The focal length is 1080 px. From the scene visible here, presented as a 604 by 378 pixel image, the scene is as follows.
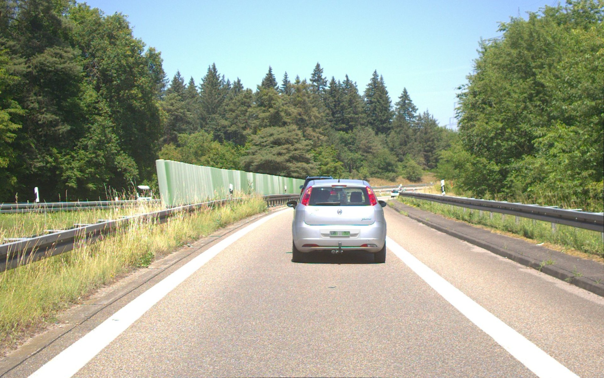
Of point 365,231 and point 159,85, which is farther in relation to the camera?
point 159,85

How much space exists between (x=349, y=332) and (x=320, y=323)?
768mm

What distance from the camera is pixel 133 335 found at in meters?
10.4

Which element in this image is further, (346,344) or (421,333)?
(421,333)

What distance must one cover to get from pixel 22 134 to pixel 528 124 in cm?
2993

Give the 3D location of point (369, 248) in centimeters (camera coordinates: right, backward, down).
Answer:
(114, -1763, 102)

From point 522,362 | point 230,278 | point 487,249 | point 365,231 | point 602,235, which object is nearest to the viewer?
point 522,362

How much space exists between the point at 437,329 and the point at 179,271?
7315 mm

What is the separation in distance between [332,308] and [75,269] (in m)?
3.84

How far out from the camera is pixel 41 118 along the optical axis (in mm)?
71504

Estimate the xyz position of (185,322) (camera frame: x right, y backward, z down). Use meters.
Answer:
(-1.19, -11.23, 1.42)

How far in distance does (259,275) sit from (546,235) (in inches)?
343

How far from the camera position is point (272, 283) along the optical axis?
51.1 feet

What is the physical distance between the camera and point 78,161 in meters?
71.7

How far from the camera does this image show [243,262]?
19.0m

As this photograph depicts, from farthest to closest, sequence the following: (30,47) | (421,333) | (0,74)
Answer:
(30,47) > (0,74) > (421,333)

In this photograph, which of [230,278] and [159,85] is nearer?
[230,278]

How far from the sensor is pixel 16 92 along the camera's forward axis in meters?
66.5

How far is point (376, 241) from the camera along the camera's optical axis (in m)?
17.7

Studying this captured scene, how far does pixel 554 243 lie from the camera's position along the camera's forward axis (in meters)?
21.6

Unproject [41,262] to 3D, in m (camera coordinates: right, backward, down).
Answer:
(-2.77, -11.51, 0.82)

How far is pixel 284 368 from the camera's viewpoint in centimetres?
861

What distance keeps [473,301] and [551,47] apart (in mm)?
42738
